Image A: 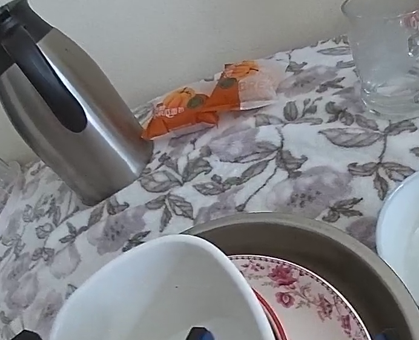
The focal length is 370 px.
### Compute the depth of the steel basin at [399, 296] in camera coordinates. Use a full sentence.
The steel basin at [399, 296] appears at a camera distance of 16.2 cm.

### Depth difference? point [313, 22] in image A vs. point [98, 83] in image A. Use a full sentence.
The camera's distance to point [313, 22] in image A is greater than its distance to point [98, 83] in image A by 10.0 cm.

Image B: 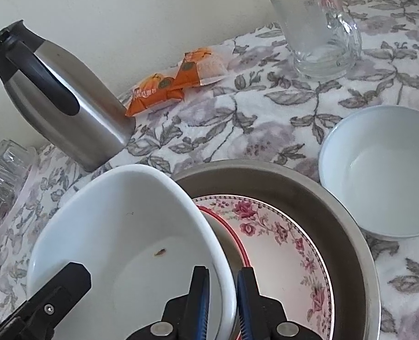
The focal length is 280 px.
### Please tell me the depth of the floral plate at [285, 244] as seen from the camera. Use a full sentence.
Relative to the camera, the floral plate at [285, 244] sits at a depth of 18.2 cm.

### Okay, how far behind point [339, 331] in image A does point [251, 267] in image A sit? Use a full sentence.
Taking point [339, 331] in image A as the reference, point [251, 267] in image A is farther away by 4.6 cm.

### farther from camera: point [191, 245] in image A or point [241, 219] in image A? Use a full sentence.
As for point [191, 245] in image A and point [241, 219] in image A, the farther away is point [241, 219] in image A.

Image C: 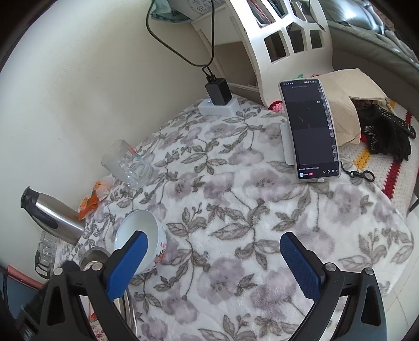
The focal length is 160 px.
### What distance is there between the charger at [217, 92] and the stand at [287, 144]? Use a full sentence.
The direct distance between the charger at [217, 92] and the stand at [287, 144] works out to 20.8 cm.

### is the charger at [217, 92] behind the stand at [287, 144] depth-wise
Yes.

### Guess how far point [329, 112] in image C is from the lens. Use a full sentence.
The image puts point [329, 112] in image C at a depth of 17.8 cm.

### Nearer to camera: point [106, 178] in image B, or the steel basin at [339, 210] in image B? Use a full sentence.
In the depth comparison of point [106, 178] in image B and the steel basin at [339, 210] in image B, the closer one is point [106, 178] in image B.

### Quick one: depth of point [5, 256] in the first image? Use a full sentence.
From where the picture was taken, point [5, 256] in the first image is about 52.1 cm away.

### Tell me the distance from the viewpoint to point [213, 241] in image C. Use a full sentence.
The depth of point [213, 241] in image C is 23.2 cm.

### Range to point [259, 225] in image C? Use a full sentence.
The distance between the lens and point [259, 225] in image C is 21.7 cm.

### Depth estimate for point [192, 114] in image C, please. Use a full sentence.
The depth at point [192, 114] in image C is 46.8 cm.

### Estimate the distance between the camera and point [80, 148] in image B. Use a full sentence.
From the lens, point [80, 148] in image B is about 40.4 cm away.

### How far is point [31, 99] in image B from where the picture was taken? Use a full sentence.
Point [31, 99] in image B lies at roughly 33.4 cm from the camera.

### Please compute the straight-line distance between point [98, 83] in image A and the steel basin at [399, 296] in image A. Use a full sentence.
As the crow flies, point [98, 83] in image A to the steel basin at [399, 296] in image A is 38.4 cm.

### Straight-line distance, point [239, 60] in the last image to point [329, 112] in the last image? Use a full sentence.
The actual distance between point [239, 60] in the last image and point [329, 112] in the last image is close to 47.4 cm.

